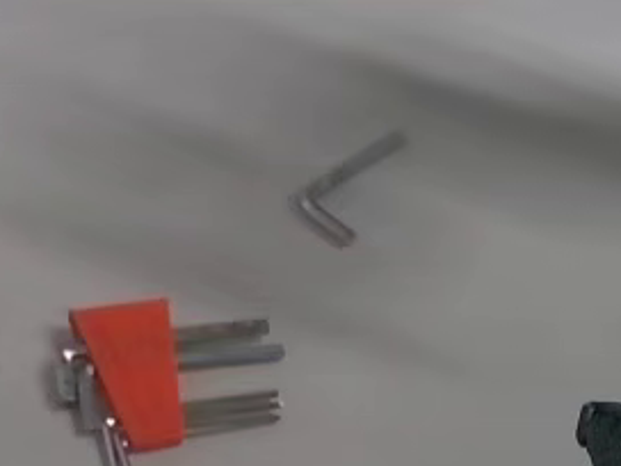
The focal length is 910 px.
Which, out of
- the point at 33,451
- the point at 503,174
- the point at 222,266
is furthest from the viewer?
the point at 503,174

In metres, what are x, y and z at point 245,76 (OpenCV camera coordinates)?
(-0.026, -0.061, 0.367)

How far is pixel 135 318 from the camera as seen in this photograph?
25.0 centimetres

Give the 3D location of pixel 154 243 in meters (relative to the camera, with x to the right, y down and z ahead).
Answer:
(-0.050, 0.003, 0.286)

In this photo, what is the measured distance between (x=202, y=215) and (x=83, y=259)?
45 mm

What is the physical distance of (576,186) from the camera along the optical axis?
0.361 m

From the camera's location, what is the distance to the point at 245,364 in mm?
258

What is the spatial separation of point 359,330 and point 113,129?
4.64 inches

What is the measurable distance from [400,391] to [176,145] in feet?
0.406

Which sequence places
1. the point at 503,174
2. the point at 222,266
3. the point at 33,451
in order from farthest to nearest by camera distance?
the point at 503,174 > the point at 222,266 > the point at 33,451

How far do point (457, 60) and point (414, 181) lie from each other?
0.095m

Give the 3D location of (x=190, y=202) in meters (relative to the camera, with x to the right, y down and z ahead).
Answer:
(-0.040, -0.010, 0.305)

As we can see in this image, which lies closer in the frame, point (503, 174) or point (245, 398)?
point (245, 398)

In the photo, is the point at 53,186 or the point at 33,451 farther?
the point at 53,186

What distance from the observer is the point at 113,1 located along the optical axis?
391mm

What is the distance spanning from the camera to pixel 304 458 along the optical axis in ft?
0.779

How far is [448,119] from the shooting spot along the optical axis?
1.229 ft

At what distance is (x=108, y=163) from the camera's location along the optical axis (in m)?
0.310

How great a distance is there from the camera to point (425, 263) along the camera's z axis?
30.8cm

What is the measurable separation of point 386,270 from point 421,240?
0.070 feet

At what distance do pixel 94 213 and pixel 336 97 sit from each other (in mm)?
122

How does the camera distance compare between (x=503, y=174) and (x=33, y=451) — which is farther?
(x=503, y=174)

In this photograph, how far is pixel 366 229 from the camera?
313 millimetres
